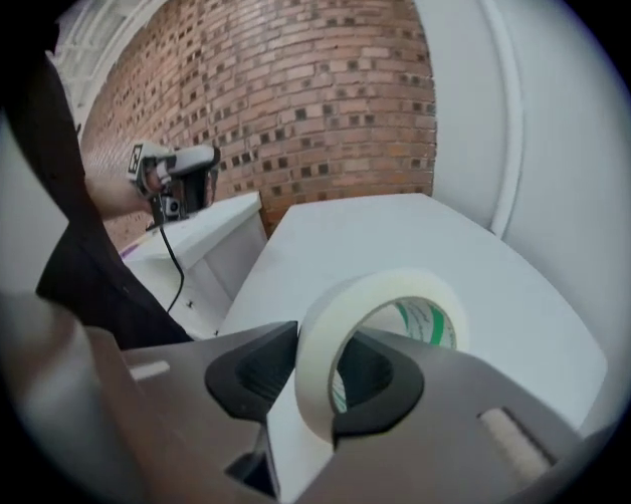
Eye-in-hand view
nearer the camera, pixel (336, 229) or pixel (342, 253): pixel (342, 253)
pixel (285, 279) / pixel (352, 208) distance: 37.5cm
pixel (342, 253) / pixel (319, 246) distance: 6.5cm
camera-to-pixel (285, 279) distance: 29.4cm
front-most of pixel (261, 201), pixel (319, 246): pixel (319, 246)
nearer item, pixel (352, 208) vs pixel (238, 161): pixel (352, 208)
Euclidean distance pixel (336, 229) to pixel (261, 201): 49.2cm
